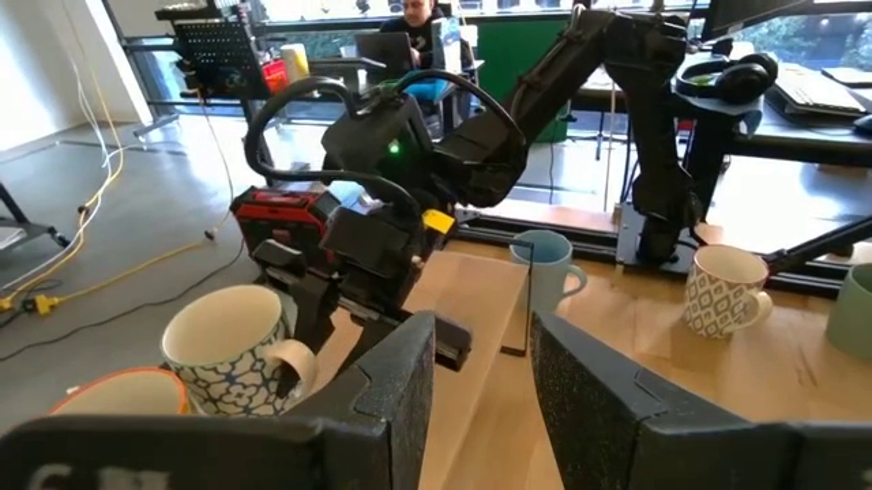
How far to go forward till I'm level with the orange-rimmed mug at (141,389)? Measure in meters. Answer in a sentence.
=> Ignoring sideways offset, the orange-rimmed mug at (141,389) is ahead of the fingertips along the tool axis by 0.132 m.
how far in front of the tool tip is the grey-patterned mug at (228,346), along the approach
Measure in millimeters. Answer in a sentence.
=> Ignoring sideways offset, the grey-patterned mug at (228,346) is ahead of the fingertips along the tool axis by 163 mm.
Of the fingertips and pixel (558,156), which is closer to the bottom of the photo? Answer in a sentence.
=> The fingertips are nearer the bottom of the photo than pixel (558,156).
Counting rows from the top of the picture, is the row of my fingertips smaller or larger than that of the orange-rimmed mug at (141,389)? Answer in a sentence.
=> The row number is smaller for the fingertips.
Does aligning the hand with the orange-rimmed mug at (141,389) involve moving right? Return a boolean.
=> false
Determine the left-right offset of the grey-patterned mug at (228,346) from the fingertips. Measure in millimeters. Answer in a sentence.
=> I need to move sideways to line up with the grey-patterned mug at (228,346), and the move is 156 mm to the left.
